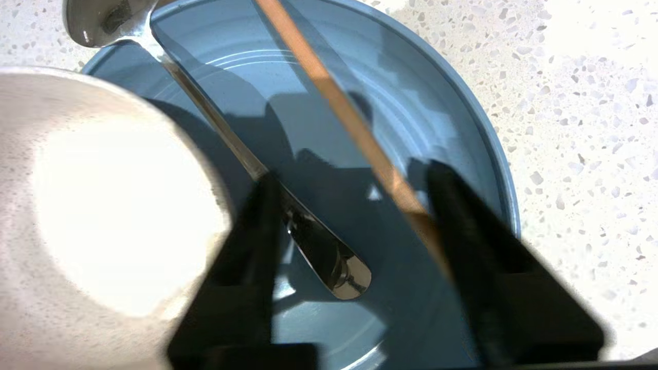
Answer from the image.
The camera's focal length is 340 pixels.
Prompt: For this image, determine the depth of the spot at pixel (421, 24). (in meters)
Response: about 0.151 m

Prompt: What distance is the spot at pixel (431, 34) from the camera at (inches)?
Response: about 5.9 in

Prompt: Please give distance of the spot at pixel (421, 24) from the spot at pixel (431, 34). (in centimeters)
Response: about 0.7 cm

